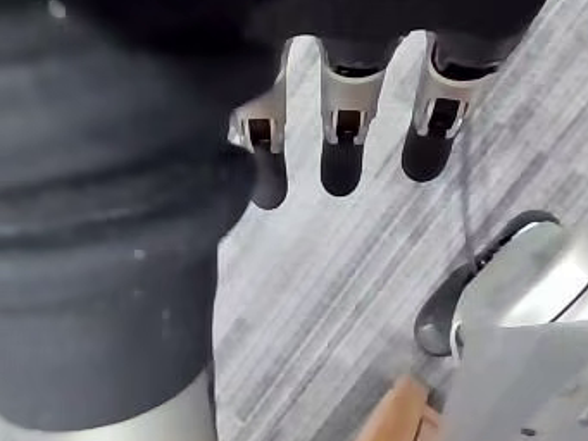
the point at (43, 421) z distance from camera ... 6.2cm
distance from camera to the point at (238, 276) ... 62.6cm
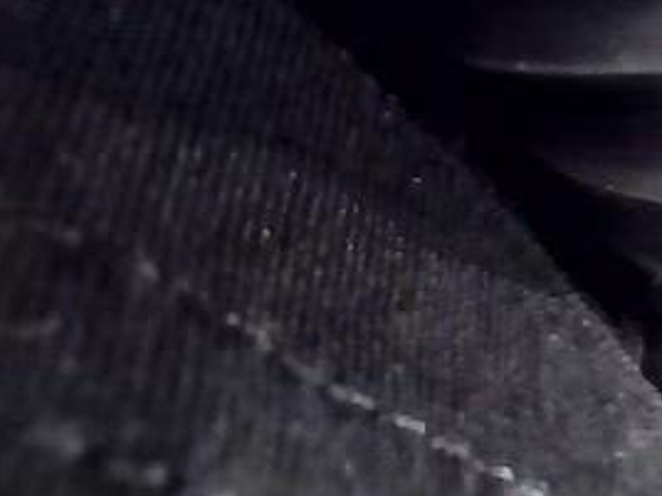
the point at (104, 408) z distance from camera ... 4.0cm
distance from camera to the point at (307, 492) ... 4.7cm
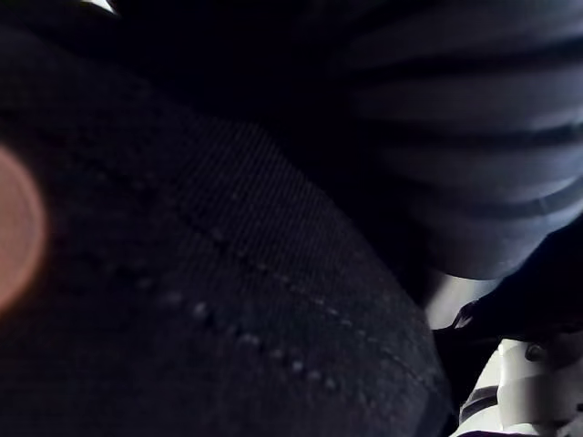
the point at (51, 214) z distance from camera ... 4.6cm
distance from camera to the point at (431, 421) ... 7.0cm
